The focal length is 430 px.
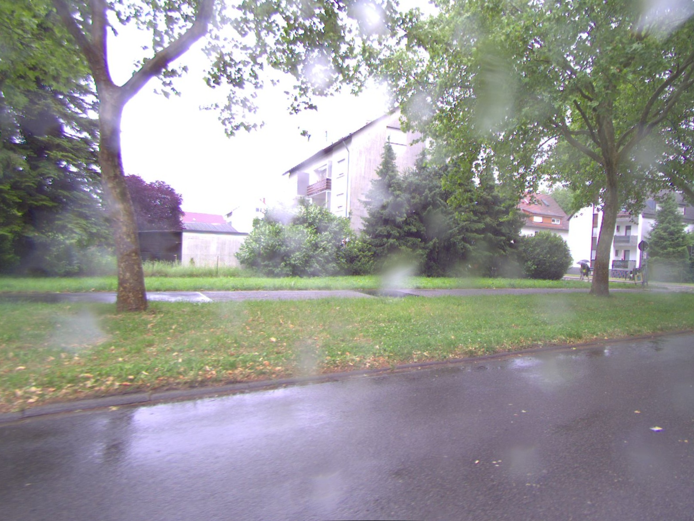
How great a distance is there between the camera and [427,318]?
875 centimetres

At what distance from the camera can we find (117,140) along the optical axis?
25.9ft

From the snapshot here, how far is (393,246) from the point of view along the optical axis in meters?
30.1

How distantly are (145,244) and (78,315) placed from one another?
20231mm

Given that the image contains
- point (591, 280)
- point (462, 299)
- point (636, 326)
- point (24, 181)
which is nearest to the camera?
point (636, 326)

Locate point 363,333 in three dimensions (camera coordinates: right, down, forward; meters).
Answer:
(0.28, 1.19, 7.20)

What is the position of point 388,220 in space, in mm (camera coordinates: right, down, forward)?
(2980, -2713, 29894)

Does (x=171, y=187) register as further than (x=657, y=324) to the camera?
Yes

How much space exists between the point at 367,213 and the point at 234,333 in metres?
28.4

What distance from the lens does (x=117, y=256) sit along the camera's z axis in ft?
26.3

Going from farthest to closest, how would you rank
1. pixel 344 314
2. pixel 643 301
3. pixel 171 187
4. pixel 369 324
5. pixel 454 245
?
pixel 171 187
pixel 454 245
pixel 643 301
pixel 344 314
pixel 369 324

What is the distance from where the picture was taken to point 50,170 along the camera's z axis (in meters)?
17.9

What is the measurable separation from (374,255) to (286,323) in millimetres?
22269

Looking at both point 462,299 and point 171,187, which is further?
point 171,187

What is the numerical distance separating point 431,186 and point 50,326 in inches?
1071

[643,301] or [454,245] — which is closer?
[643,301]

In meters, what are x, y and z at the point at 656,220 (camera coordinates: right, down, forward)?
(33.12, -4.12, 43.54)

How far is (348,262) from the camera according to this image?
28.6m

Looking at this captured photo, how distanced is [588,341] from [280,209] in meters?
20.6

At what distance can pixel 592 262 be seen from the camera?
1541 cm

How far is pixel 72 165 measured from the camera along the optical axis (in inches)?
737

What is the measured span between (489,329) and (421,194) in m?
23.1

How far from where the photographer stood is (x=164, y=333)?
22.0ft
